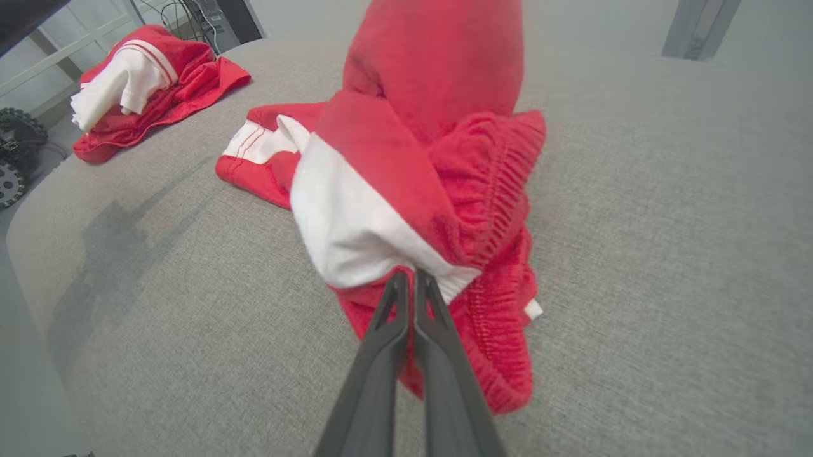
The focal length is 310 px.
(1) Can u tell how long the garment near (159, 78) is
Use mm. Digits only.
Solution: 169
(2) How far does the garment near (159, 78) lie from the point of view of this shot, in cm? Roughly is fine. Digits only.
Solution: 34
